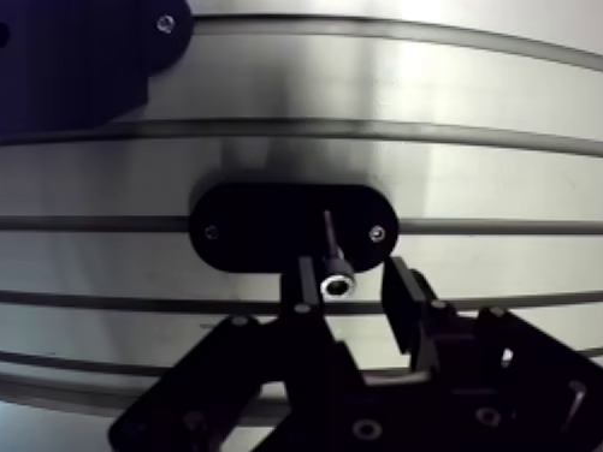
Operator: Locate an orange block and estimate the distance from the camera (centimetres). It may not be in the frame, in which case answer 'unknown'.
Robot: unknown
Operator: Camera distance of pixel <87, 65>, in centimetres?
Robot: The range from the camera to pixel <87, 65> is 13.5 cm.
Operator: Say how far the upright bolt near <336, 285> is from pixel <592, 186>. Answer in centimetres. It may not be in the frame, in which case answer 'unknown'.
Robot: The real-world distance between the upright bolt near <336, 285> and pixel <592, 186> is approximately 17.4 cm.
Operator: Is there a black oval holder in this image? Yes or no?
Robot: Yes.
